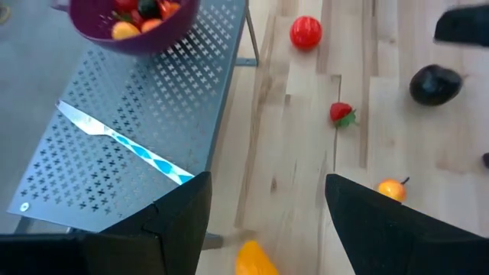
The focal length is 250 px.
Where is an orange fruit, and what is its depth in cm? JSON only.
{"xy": [124, 30], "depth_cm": 27.0}
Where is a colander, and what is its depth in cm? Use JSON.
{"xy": [94, 21], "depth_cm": 28.7}
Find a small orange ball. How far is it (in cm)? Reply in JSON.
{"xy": [391, 188], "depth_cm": 31.2}
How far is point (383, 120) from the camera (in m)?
0.370
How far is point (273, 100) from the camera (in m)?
0.415
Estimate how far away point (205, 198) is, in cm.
9.4
